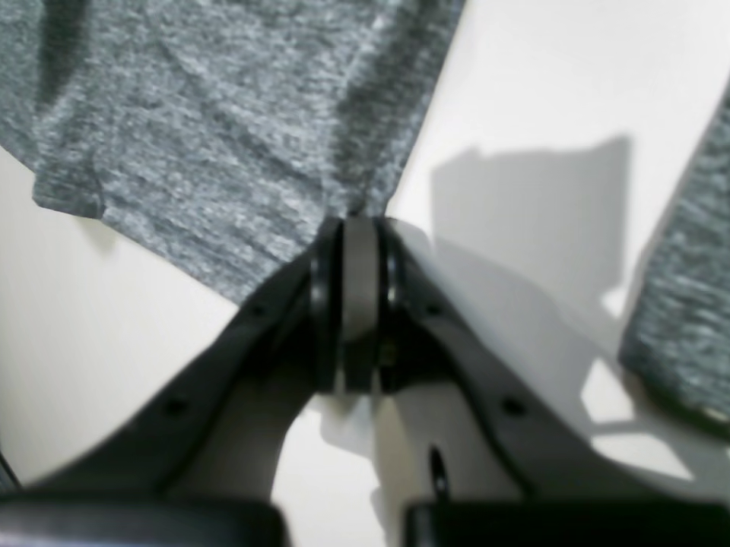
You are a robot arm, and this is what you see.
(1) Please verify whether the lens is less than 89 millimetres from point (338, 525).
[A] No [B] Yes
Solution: [A]
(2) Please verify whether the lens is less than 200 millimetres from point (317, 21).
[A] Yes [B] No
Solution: [A]
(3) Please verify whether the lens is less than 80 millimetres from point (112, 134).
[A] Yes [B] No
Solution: [B]
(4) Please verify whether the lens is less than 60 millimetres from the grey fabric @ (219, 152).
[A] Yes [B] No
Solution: [B]
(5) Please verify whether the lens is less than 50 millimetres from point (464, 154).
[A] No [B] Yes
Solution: [A]
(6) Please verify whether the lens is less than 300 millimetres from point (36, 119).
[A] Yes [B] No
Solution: [A]
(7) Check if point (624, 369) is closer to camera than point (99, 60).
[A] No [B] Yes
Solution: [B]
